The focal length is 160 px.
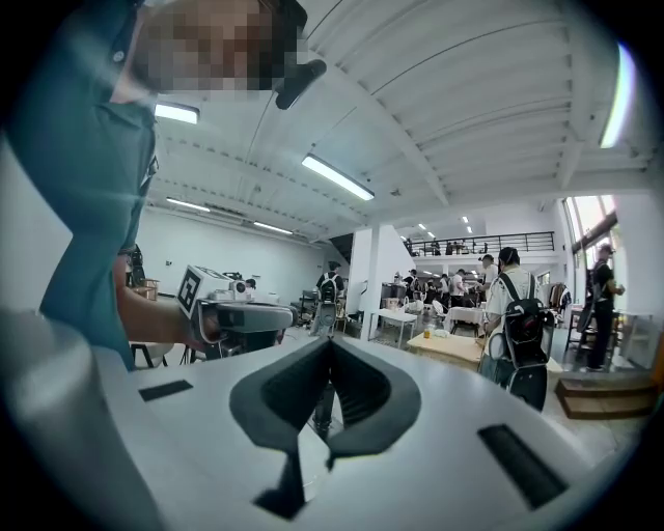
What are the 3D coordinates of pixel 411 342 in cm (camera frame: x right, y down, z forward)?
(74.3, 75.9, 130.6)

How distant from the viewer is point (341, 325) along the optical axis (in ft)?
12.021

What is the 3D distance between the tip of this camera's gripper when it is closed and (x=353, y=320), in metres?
3.853

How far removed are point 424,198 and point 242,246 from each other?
492.6 cm

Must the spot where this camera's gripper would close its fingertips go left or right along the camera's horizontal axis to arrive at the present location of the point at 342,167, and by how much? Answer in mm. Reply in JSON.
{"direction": "right", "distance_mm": 148}

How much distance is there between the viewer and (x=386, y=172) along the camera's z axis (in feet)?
6.656

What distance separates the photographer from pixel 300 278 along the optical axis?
526.5cm

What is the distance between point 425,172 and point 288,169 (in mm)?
1972

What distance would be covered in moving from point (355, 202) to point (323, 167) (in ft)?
5.030

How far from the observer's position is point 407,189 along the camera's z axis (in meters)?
2.331

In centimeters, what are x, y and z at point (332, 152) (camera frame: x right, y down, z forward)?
(-0.8, -143.2, 179.5)

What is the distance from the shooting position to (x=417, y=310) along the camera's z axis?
2821 millimetres

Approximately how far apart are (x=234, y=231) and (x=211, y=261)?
3.834 ft

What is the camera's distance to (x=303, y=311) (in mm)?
4756

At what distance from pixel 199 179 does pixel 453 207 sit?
4787 mm

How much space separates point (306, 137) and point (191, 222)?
439.8cm

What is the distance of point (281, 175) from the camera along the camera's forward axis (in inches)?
94.20

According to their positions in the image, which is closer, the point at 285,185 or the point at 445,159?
the point at 445,159

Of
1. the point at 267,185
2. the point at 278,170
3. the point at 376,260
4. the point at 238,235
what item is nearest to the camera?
the point at 278,170

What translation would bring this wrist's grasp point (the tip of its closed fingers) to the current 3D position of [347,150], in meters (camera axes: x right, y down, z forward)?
(0.182, -1.471, 1.624)

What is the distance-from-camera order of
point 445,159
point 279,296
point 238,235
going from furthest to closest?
point 279,296 > point 238,235 > point 445,159

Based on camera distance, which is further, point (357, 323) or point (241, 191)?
point (357, 323)

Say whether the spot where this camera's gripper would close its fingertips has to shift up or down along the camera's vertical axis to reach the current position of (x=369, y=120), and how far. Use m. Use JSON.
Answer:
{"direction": "up", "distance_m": 1.504}

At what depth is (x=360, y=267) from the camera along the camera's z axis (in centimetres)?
414.1

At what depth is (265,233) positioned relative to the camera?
4.662m

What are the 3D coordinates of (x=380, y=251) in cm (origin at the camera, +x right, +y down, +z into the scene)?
(101.0, -24.7, 327.5)

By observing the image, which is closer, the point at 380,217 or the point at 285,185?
the point at 285,185
